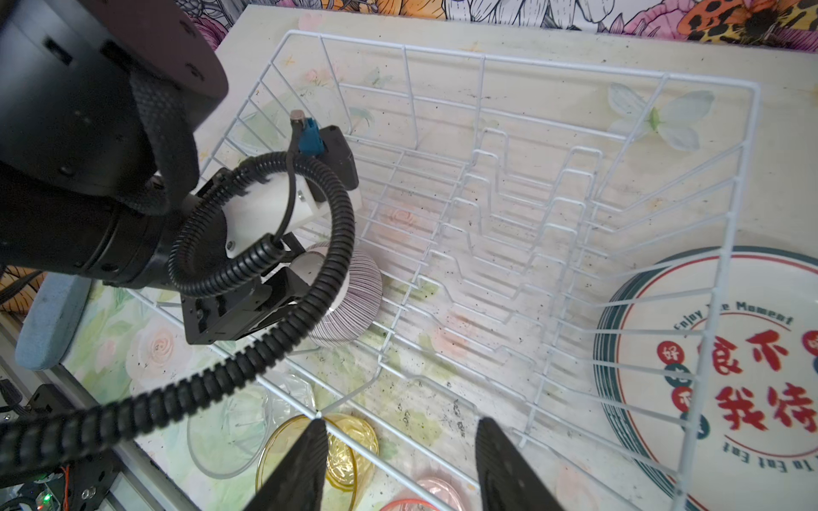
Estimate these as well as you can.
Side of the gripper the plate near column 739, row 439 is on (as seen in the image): right
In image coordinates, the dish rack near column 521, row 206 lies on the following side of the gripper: right.
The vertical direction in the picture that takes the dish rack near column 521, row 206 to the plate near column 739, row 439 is down.
